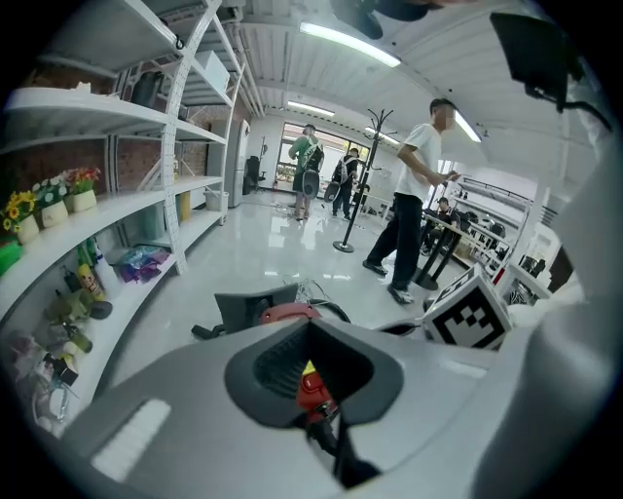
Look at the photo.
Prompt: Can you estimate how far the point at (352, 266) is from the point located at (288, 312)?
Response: Around 1.24 m

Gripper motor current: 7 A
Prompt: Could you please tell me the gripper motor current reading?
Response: 7 A

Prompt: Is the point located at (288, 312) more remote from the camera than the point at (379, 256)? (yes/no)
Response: No

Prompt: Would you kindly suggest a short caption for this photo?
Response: Wide-angle view of a busy indoor workspace

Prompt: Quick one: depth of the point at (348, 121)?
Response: Around 3.53 m

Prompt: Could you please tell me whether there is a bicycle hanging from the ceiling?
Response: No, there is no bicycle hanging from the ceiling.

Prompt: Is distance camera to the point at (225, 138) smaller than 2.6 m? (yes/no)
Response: Yes

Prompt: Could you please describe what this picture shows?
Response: A fisheye view over a gripper shows a bright room with white shelves on the left holding potted flowers and assorted items, a dark coat stand, and several people standing or sitting further back.

